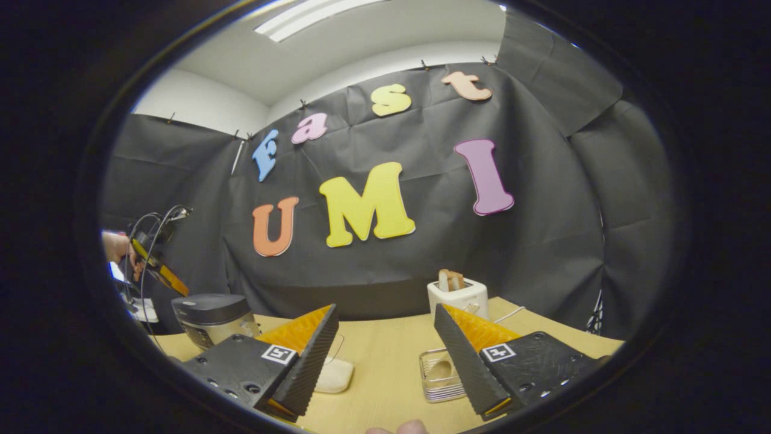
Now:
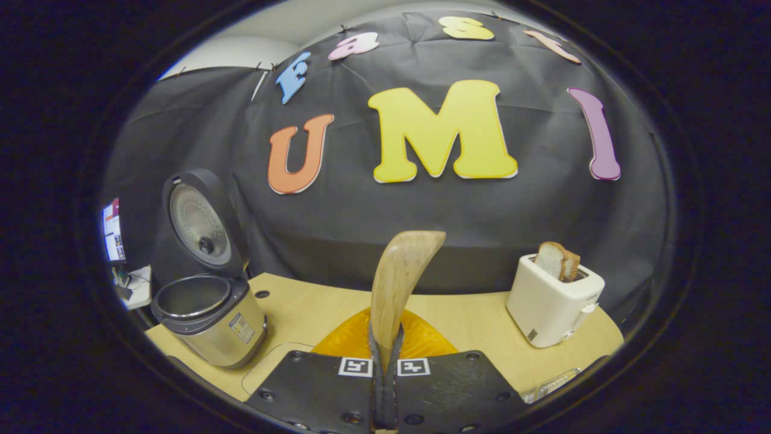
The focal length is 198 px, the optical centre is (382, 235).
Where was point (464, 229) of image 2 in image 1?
[386, 271]
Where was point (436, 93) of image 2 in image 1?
[361, 179]
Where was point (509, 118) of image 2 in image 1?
[409, 189]
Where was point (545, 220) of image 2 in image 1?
[441, 255]
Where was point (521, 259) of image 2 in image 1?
[428, 285]
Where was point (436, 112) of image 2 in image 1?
[361, 195]
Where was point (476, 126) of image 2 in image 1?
[385, 202]
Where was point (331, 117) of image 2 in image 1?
[296, 199]
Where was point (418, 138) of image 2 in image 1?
[351, 215]
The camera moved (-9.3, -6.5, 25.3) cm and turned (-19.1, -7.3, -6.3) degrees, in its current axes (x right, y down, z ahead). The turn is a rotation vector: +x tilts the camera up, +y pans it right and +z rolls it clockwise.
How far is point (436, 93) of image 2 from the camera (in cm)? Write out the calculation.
In image 1: (361, 179)
Lens distortion: too large to triangulate
Estimated depth ≈ 38.5 cm
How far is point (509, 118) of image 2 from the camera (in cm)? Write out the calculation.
In image 1: (409, 189)
Lens distortion: too large to triangulate
Estimated depth ≈ 32.4 cm
